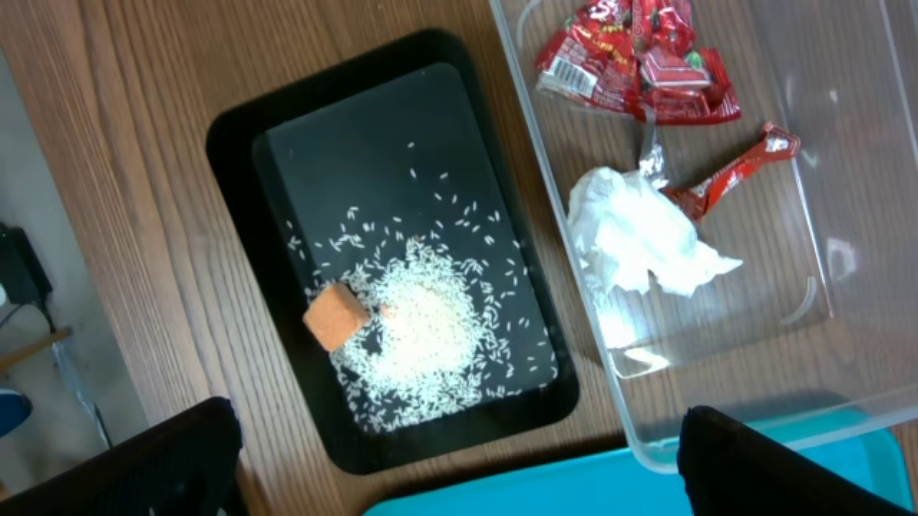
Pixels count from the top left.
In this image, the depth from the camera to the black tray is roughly 33.9 cm.
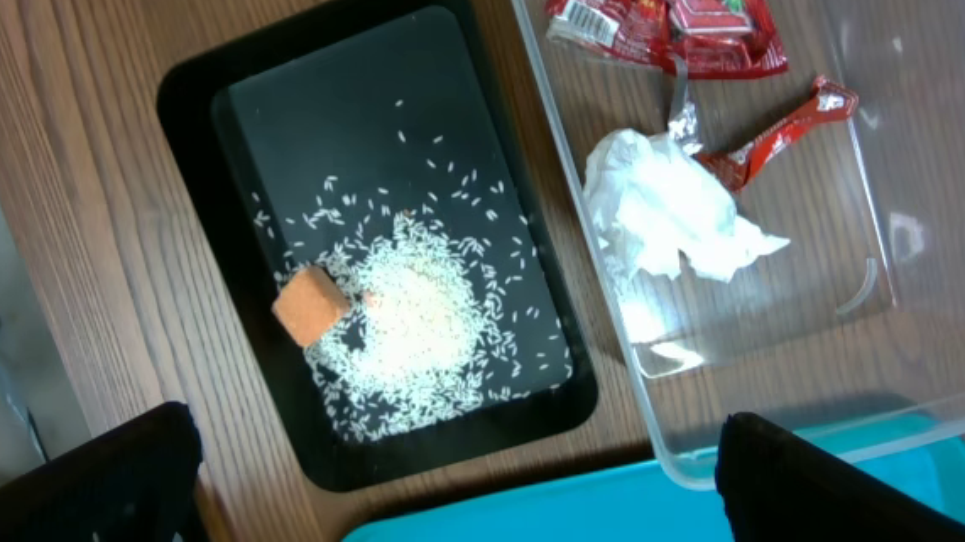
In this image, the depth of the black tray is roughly 34.6 cm.
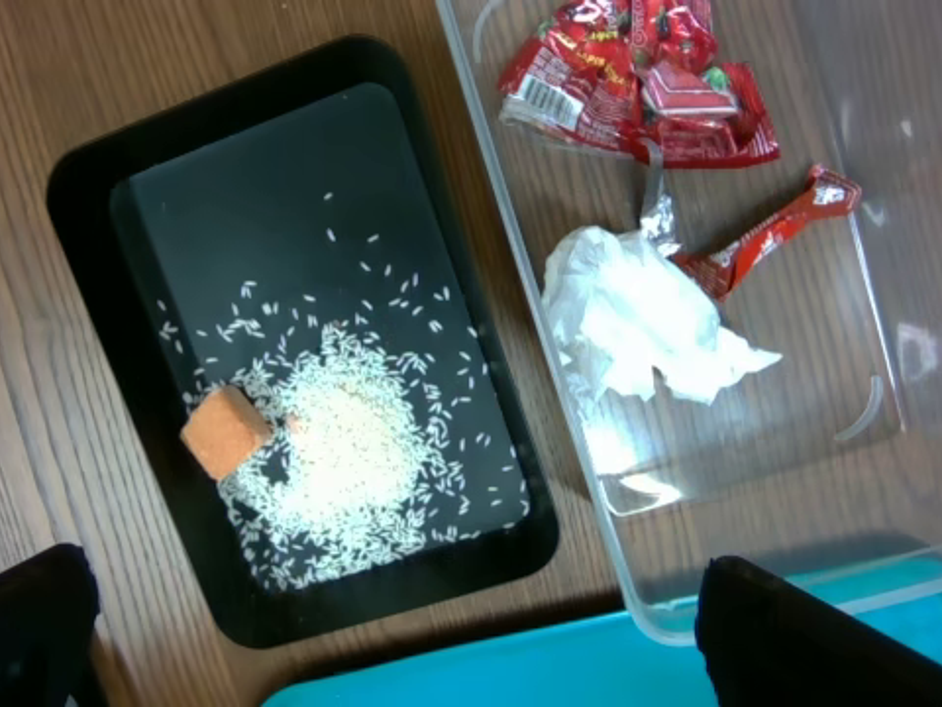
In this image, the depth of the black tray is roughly 33.9 cm.
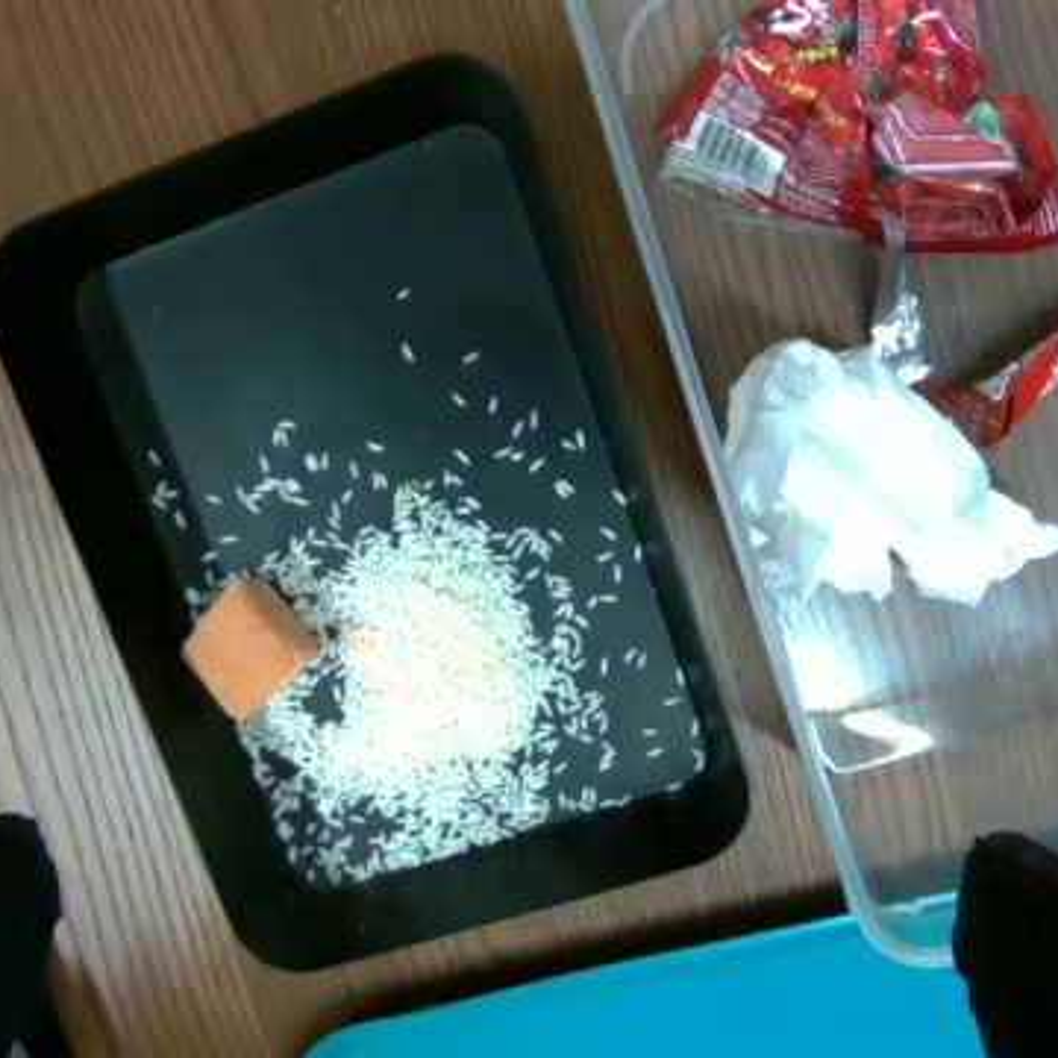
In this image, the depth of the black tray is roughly 33.9 cm.
